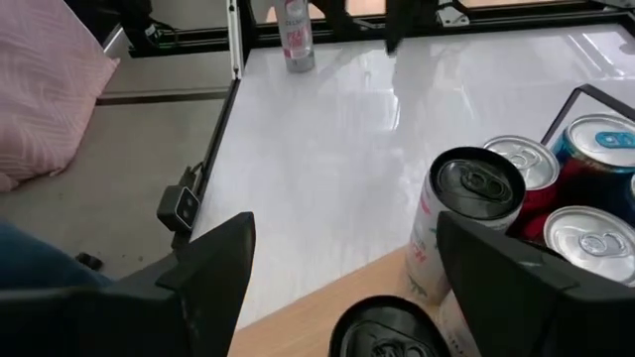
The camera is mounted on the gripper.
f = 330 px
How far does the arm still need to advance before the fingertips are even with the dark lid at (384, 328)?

Around 1.3 cm.

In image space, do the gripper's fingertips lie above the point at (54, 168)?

No.

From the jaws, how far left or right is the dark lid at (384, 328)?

2.0 cm right.

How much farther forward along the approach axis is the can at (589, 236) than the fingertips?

Around 8.0 cm.

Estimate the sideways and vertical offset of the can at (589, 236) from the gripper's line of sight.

16.1 cm right and 4.9 cm down.

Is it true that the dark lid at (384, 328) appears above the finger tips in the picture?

No.

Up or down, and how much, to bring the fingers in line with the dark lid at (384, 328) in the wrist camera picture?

5.5 cm down.

